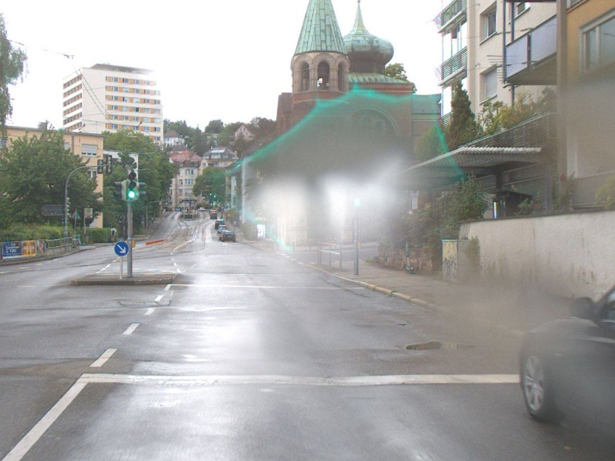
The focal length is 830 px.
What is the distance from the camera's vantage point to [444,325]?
13721mm

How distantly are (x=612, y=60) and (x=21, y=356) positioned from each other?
18385 mm

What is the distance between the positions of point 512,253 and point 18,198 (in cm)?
6406

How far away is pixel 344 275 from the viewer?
28.9m

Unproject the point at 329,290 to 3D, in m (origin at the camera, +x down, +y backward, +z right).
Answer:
(1.49, -21.87, 0.56)

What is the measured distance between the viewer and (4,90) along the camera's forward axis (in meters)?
47.9

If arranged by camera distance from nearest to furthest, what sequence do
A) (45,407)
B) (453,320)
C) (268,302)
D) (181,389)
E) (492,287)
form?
(45,407), (181,389), (453,320), (268,302), (492,287)

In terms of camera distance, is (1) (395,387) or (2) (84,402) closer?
(2) (84,402)

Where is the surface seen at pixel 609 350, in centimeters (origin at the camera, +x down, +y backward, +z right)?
(79, -590, 207)

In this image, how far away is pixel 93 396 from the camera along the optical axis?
7252 mm

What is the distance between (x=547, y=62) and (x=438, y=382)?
21280 millimetres

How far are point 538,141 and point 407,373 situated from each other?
1947cm

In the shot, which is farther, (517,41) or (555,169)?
(517,41)

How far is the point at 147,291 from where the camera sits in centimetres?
1983

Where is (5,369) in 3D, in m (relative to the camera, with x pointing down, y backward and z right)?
(1.41, -8.65, -3.20)

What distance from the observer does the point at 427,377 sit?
8.72 metres

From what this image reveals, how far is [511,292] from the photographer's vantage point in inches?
747

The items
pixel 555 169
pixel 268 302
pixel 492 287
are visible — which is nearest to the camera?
pixel 268 302

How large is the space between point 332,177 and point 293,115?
6.62 metres

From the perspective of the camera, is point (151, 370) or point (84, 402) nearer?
point (84, 402)

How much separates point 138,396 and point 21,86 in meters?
48.0

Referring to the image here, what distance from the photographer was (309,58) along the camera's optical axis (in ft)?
222

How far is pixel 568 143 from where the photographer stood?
966 inches
